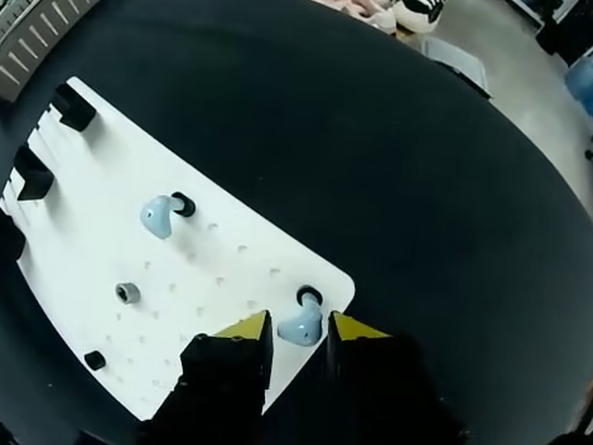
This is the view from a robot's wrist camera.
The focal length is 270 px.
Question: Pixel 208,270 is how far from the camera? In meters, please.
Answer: 0.132

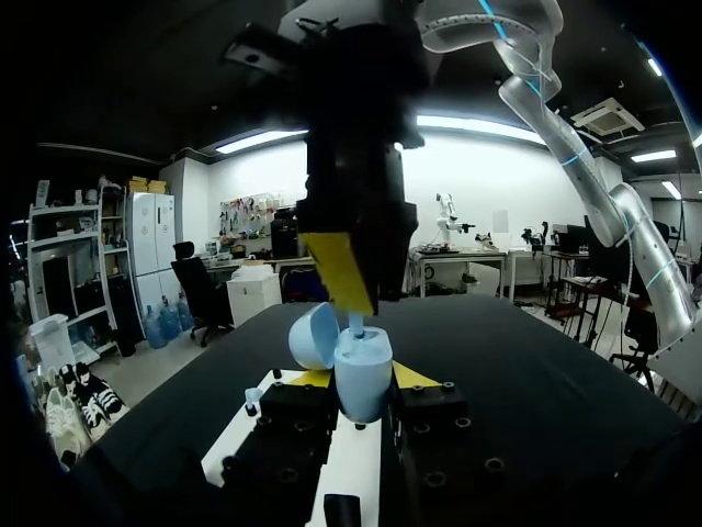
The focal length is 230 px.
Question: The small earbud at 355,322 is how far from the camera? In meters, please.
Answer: 0.101

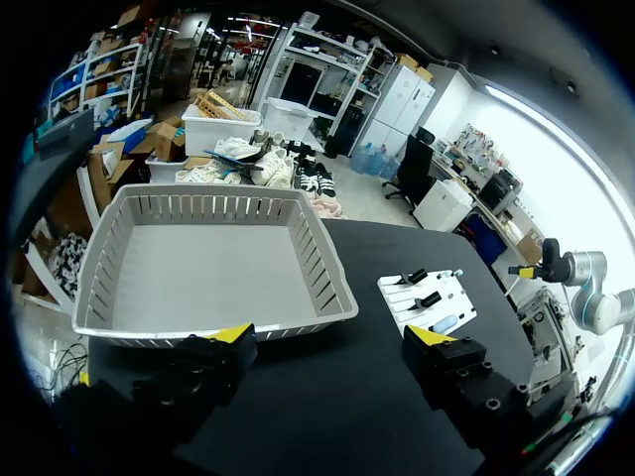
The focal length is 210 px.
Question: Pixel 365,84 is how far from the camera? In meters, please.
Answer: 2.481

